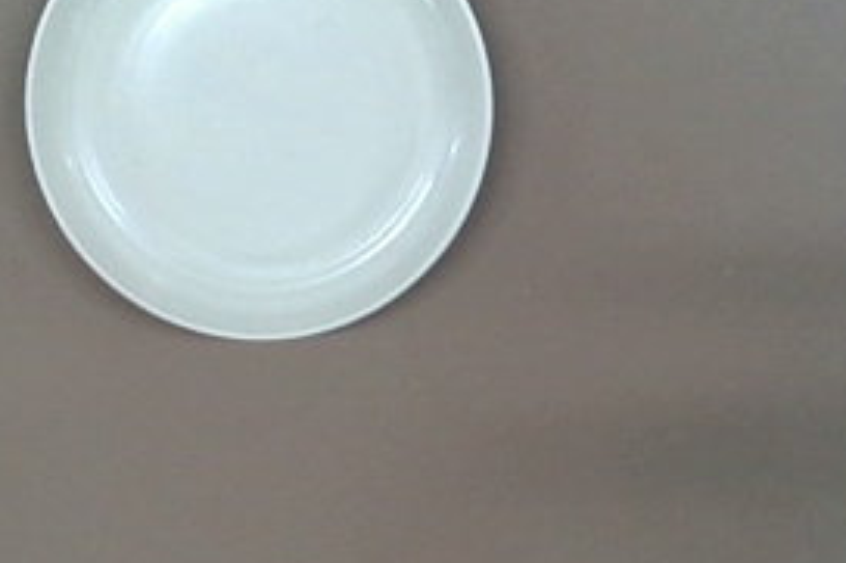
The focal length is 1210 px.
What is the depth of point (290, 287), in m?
0.543
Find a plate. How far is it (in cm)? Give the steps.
Position in the image: (262, 82)
Endpoints: (26, 105), (489, 105)
Span in the image = 489 − 26 = 463 px
Real span ≈ 19.8 cm
Distance from the camera = focal length × real span ÷ span in the image = 1210 × 19.8 ÷ 463 = 51.7 cm
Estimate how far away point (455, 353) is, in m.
0.560
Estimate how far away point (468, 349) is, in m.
0.560
